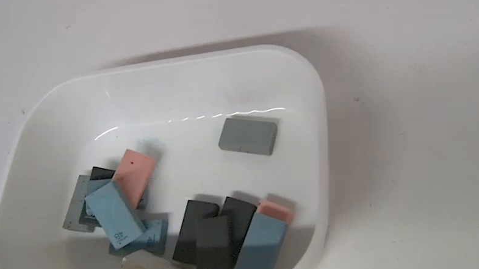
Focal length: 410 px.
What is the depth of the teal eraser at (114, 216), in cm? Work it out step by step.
Real size ≈ 4.5 cm
Edge pixels: (97, 189), (131, 242)
Size in pixels = √((131 - 97)² + (242 - 189)²) = 63 px
Depth = focal length × real size / size in pixels = 410 × 4.5 / 63 = 29.3 cm
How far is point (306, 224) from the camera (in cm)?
30.3
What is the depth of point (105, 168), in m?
0.371
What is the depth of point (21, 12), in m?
0.499
